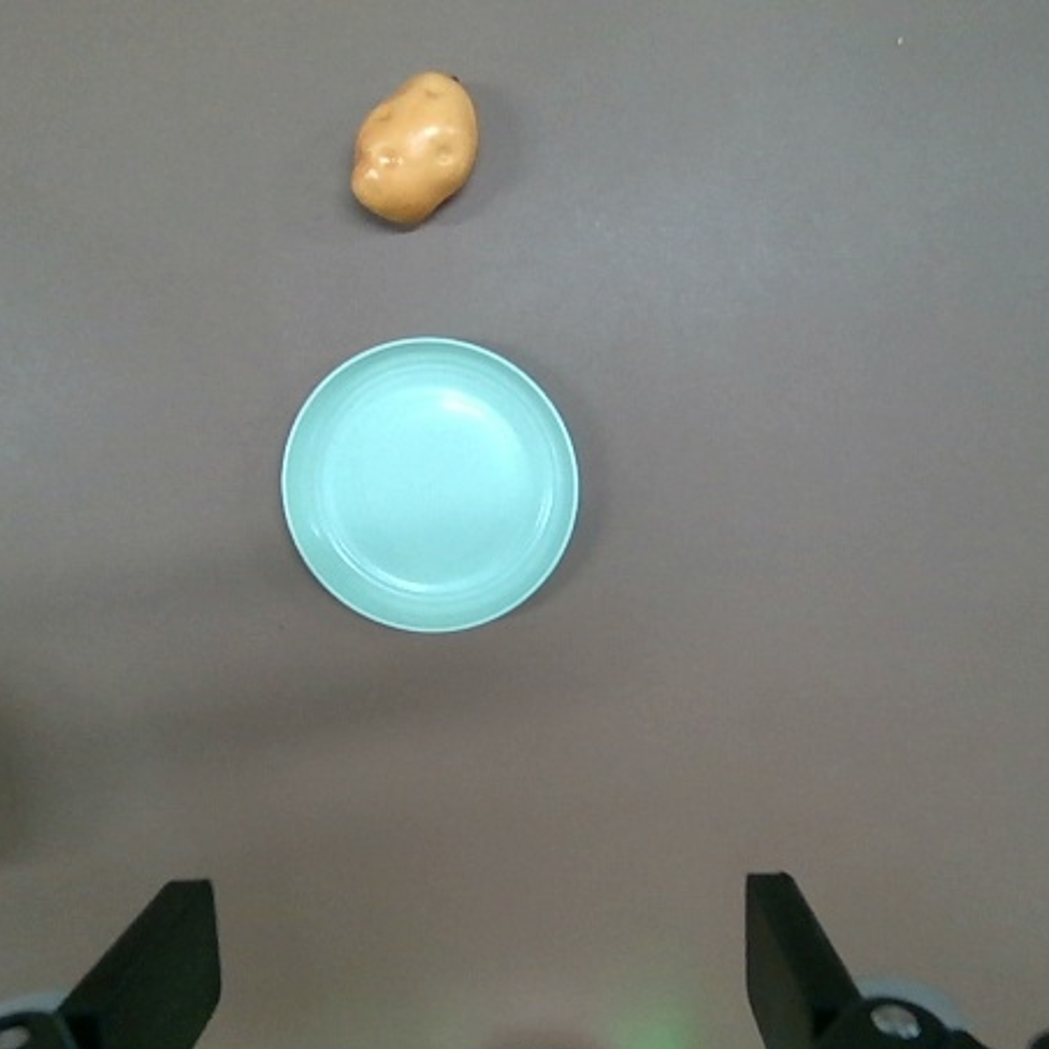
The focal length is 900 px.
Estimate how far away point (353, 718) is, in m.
0.66
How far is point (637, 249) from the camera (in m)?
0.60
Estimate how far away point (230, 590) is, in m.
0.63
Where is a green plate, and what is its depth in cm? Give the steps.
Location: (430, 462)
Edges: (430, 337), (430, 630)
Apparent size = 630 − 337 = 293 px
Actual size ≈ 19.8 cm
Depth = focal length × actual size ÷ apparent size = 900 × 19.8 ÷ 293 = 60.8 cm
